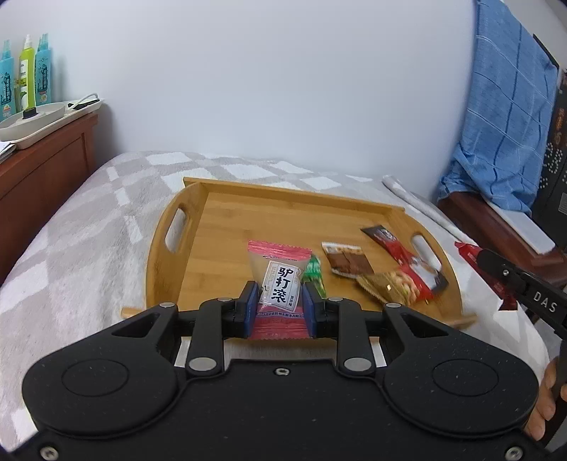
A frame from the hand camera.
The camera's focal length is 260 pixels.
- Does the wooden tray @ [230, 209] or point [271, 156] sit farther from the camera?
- Point [271, 156].
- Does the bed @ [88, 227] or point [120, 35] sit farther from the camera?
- Point [120, 35].
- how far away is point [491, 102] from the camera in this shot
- ~48.8 centimetres.
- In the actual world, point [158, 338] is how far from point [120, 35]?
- ~67.6 centimetres.
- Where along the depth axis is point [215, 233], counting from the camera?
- ~32.0 centimetres.
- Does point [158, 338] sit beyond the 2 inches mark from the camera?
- Yep.
